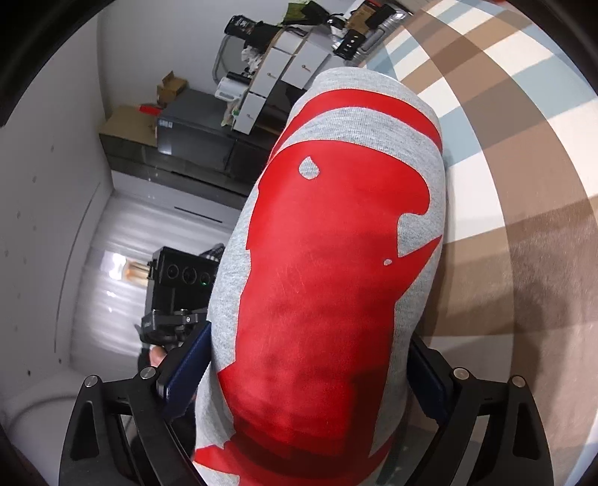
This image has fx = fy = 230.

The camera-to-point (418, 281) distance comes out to 0.09 m.
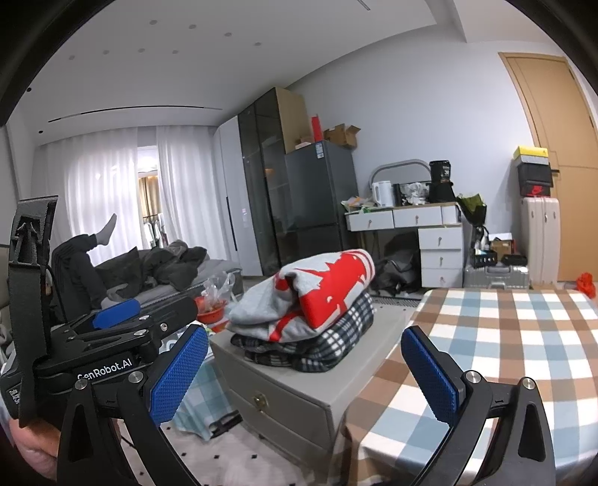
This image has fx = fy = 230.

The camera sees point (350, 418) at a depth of 0.30 m.
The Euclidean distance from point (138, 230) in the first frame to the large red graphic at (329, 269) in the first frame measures 3.37 m.
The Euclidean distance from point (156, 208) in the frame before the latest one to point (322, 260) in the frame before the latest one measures 3.38 m.
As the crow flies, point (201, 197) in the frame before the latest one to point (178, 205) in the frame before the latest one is 0.44 m.
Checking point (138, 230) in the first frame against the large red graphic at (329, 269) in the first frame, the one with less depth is the large red graphic at (329, 269) in the first frame.
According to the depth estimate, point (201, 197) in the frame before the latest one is 2.50 m from the camera.
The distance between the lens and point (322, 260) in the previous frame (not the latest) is 0.08 m.
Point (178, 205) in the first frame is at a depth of 2.65 m.
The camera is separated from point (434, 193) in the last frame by 1.41 m.
